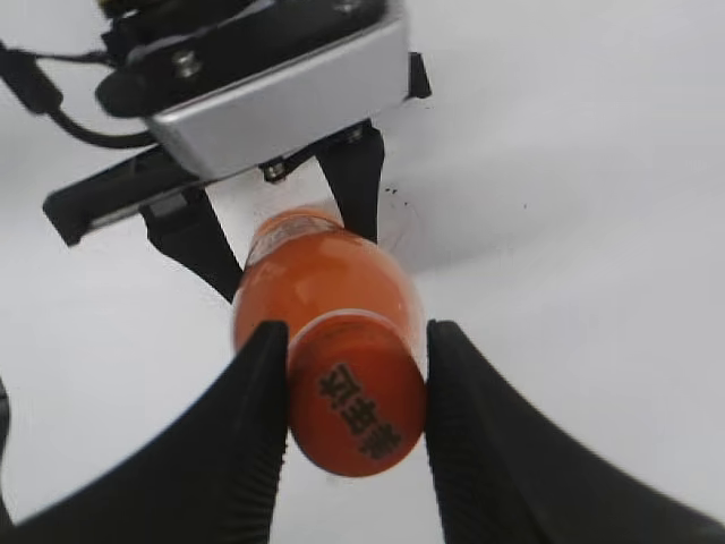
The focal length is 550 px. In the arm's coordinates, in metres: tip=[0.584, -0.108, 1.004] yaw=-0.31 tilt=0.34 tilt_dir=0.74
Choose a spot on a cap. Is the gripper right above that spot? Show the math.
Cap: pixel (360, 401)
Where the gripper would land: (359, 368)
Error right in the picture ≈ -0.003 m
Error up in the picture ≈ -0.002 m
Picture right, in the arm's axes = (cos(yaw), sin(yaw)) = (cos(-0.31), sin(-0.31)) = (0.952, -0.305)
Picture up, in the arm's axes = (-sin(yaw), cos(yaw)) = (0.305, 0.952)
Move = error right × picture right + error up × picture up = -0.003 × (0.952, -0.305) + (-0.002) × (0.305, 0.952) = (-0.003, -0.001) m
Target = tip + move = (0.584, -0.108) + (-0.003, -0.001) = (0.581, -0.109) m
Length of the move = √((-0.003)² + (-0.001)²) = 0.003 m
Lined up (within 0.02 m)? 0.003 < 0.02, so yes
